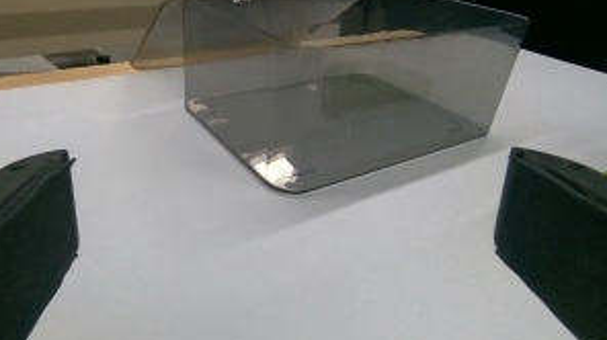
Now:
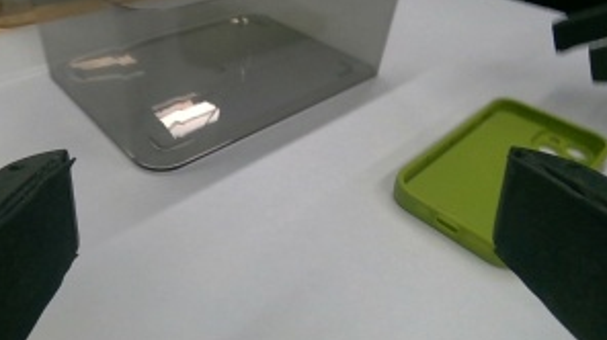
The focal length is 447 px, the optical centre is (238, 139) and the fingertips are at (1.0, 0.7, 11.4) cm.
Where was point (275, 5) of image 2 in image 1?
[385, 66]
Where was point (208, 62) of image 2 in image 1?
[326, 109]
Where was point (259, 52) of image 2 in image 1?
[370, 105]
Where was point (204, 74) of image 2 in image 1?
[324, 118]
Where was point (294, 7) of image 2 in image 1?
[403, 69]
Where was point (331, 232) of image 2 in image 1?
[449, 264]
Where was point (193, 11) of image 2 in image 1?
[316, 63]
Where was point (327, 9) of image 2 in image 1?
[437, 72]
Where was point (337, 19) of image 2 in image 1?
[447, 82]
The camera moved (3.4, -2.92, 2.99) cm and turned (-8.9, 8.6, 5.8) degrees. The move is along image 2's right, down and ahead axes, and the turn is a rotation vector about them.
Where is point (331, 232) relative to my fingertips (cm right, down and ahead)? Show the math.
Match in image 1: (449, 264)
Lens distortion: small
Without the rotation = (449, 264) rotated by (8.9, -8.6, -5.8) degrees = (375, 170)
Parallax in y = 170 - 232 = -62 px
Pixels from centre = 170 - 139 = 31 px
Depth = (focal length · move down - pixels from centre · move ahead) / parallax = (447 · (-2.92) - 31 · 2.99) / (-62) = (-1305.24 - 92.69) / (-62) = -1397.93 / (-62) = 22.5 cm
Right of the camera = (x - centre x) · depth / focal length = (331 - 238) · 22.5 / 447 = 4.7 cm
Down from the camera = (y - centre y) · depth / focal length = (232 - 139) · 22.5 / 447 = 4.7 cm
Offset = (right, down, depth) - fingertips = (4.7, 4.7, 22.5) - (1.0, 0.7, 11.4) = (3.7, 4.0, 11.1) cm
Would the fingertips close on that exact spot? no
